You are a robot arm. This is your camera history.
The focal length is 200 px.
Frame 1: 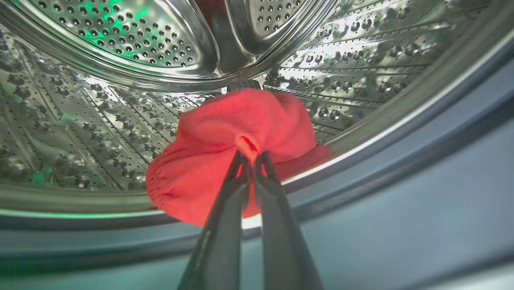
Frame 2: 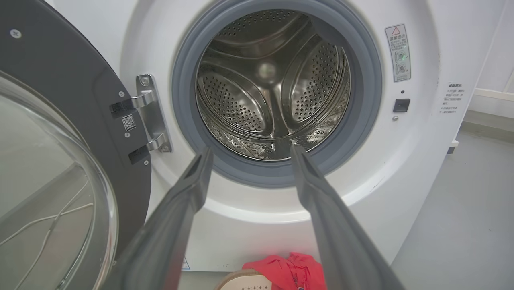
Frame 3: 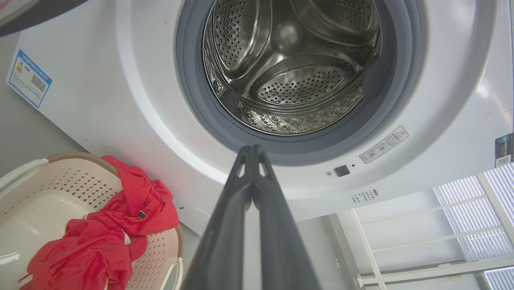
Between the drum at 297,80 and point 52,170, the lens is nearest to point 52,170.
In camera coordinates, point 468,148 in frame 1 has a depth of 11.1 cm.
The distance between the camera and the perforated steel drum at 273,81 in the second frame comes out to 68.7 cm.
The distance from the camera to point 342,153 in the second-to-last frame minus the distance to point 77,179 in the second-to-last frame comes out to 12.6 cm.
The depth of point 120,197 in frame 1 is 14.6 cm.
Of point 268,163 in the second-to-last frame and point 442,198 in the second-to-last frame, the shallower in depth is point 268,163 in the second-to-last frame.
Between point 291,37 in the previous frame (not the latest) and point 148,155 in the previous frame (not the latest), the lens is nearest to point 148,155 in the previous frame (not the latest).
